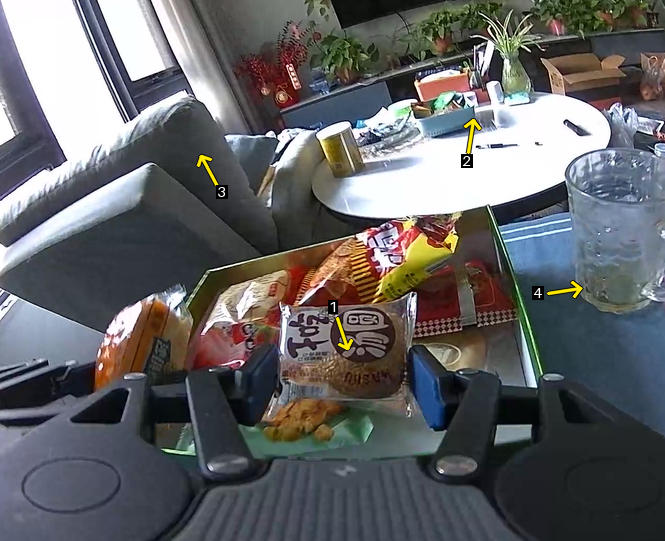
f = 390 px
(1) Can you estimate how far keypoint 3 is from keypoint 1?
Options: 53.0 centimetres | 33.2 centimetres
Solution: 53.0 centimetres
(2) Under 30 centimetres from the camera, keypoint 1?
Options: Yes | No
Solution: Yes
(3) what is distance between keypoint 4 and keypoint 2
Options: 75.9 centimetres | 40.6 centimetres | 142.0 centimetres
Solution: 75.9 centimetres
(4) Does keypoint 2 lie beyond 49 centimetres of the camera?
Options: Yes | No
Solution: Yes
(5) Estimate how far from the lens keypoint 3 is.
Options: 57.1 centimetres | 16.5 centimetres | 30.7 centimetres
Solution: 57.1 centimetres
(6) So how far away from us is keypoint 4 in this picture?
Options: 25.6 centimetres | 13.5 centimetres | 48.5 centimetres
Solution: 25.6 centimetres
